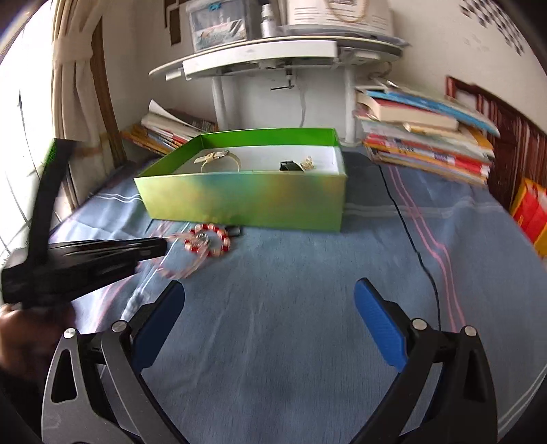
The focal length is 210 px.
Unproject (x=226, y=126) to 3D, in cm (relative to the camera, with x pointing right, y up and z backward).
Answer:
(-12.4, 26.8, -54.0)

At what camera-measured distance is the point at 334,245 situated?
0.22 m

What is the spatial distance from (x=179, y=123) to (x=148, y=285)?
43.9cm

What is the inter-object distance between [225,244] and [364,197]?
20.4 centimetres

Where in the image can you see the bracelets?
(204, 240)

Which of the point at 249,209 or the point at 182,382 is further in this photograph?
the point at 249,209

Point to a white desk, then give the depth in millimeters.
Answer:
(280, 57), 238 millimeters

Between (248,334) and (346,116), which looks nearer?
(248,334)

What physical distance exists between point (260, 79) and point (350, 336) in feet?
2.01

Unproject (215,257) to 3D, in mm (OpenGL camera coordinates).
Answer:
(-59, -38, -221)

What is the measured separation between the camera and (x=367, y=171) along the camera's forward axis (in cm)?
33.9

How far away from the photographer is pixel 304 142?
1.216 feet

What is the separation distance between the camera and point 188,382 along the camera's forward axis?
0.12 metres

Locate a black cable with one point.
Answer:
[410,239]

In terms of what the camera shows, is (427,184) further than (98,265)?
Yes

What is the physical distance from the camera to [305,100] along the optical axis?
1.675 ft

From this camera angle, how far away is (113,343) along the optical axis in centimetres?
5.0

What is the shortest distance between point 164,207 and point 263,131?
22.7cm

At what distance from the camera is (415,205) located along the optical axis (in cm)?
25.8

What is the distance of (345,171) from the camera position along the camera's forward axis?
195 mm
